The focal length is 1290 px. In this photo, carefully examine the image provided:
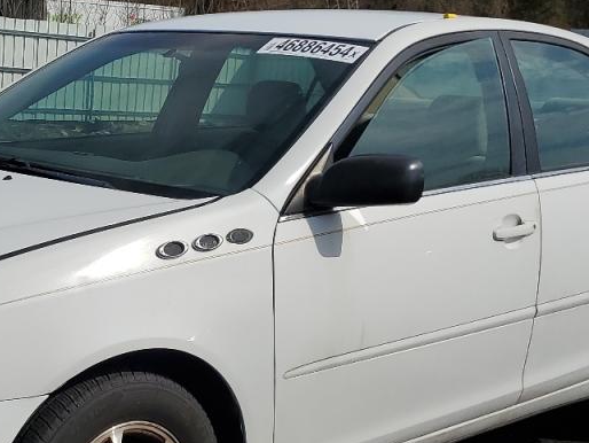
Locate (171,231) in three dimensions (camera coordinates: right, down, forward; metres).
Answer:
(-0.31, 0.02, 3.19)

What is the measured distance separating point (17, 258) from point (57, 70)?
1.80m

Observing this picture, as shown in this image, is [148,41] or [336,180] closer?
[336,180]

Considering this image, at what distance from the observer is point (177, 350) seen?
311 cm

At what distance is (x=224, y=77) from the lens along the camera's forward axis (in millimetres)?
4058

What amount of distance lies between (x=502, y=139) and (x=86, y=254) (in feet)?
5.94

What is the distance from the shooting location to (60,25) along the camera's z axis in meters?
25.3

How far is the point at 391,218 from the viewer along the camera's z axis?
3743 mm

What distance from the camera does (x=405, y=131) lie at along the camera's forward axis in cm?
397

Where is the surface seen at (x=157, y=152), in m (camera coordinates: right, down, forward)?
(-0.40, -0.20, 3.79)

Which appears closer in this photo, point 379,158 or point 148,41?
point 379,158

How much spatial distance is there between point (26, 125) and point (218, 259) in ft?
4.21

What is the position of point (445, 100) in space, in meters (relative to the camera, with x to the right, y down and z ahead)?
(0.47, -0.38, 4.19)

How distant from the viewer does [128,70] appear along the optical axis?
4.38 m

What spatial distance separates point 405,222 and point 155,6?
25.0 meters

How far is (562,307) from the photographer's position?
4.44m

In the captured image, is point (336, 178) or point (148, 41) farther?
point (148, 41)

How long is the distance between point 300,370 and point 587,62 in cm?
207

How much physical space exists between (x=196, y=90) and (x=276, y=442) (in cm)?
120

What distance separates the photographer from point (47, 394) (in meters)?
2.84

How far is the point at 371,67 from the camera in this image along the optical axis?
3.93 meters
